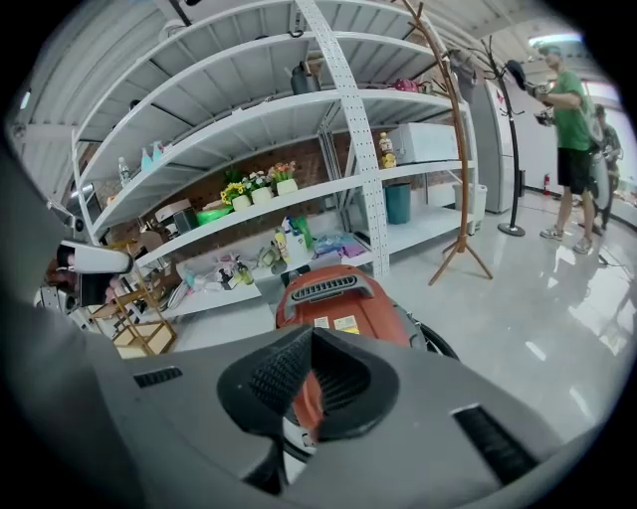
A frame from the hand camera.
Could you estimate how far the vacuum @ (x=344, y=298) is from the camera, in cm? ~24.8 centimetres
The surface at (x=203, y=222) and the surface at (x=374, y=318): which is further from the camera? The surface at (x=203, y=222)
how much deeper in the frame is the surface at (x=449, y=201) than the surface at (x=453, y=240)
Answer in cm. ~44.3 centimetres
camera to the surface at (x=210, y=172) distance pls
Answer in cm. ~100.6 centimetres
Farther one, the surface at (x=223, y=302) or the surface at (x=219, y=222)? The surface at (x=223, y=302)
